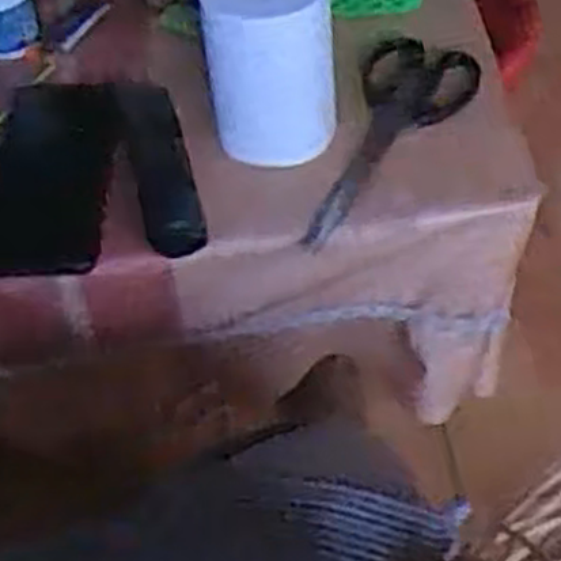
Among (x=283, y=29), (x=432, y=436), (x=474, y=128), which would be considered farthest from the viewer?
(x=432, y=436)

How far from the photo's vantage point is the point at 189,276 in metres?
0.684

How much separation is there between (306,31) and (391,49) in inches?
6.16

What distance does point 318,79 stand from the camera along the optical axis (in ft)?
2.163

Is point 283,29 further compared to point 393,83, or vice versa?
point 393,83

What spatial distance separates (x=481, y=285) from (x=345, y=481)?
0.819ft

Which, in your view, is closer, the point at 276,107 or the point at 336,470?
the point at 336,470

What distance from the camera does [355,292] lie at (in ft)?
2.385

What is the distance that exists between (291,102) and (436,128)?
0.108 metres

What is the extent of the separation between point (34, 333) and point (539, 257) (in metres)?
0.611

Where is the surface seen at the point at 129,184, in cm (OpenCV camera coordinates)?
(-9.3, -6.0, 67.5)

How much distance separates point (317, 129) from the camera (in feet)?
2.282

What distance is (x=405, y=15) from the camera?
0.802 metres

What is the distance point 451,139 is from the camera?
715 millimetres

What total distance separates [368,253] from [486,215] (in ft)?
0.258

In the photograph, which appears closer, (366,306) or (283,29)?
(283,29)

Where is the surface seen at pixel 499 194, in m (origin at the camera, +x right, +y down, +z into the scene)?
(0.141, -0.055, 0.693)

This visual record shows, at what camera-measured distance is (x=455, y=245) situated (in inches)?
27.30

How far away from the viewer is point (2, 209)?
2.854ft

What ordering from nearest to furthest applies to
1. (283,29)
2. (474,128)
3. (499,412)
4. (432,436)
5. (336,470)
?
(336,470), (283,29), (474,128), (432,436), (499,412)

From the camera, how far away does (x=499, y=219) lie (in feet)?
2.241

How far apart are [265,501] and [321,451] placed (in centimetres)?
4.7

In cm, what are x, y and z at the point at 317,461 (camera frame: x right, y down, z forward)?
(1.8, 8.5, 53.3)
